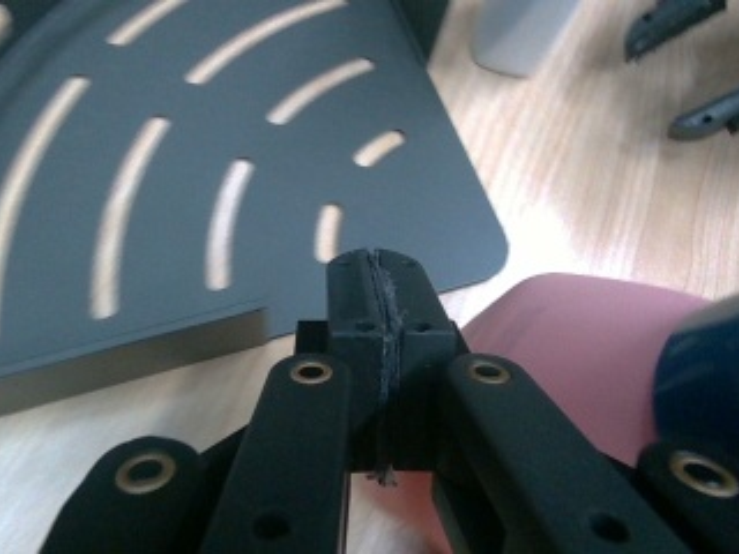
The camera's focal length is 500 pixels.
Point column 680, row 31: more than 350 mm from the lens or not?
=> No
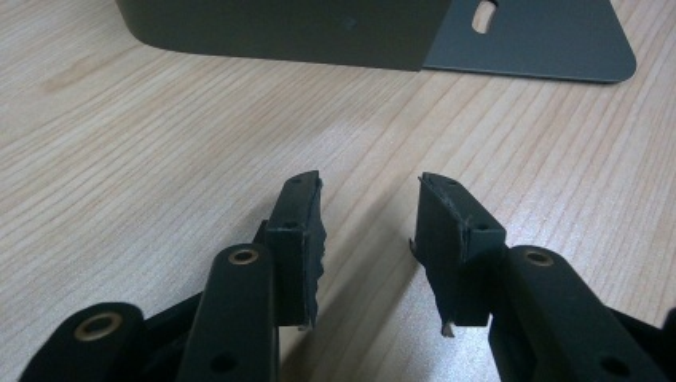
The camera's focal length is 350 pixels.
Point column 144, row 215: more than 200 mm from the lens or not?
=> No
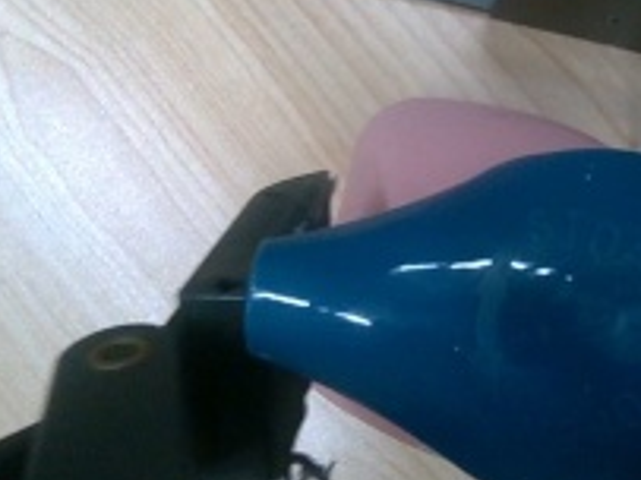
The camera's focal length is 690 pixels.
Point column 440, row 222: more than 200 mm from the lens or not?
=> No
